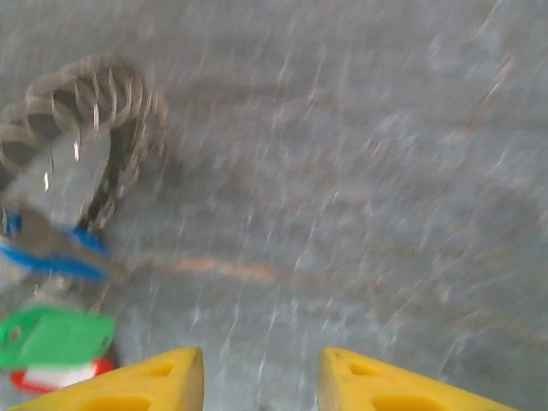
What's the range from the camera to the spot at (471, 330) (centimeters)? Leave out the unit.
16.8
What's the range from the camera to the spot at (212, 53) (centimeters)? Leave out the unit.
26.9
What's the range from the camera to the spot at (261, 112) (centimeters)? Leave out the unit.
23.9
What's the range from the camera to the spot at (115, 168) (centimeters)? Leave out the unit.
24.0
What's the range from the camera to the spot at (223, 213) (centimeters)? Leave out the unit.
22.6
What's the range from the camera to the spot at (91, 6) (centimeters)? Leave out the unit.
33.6
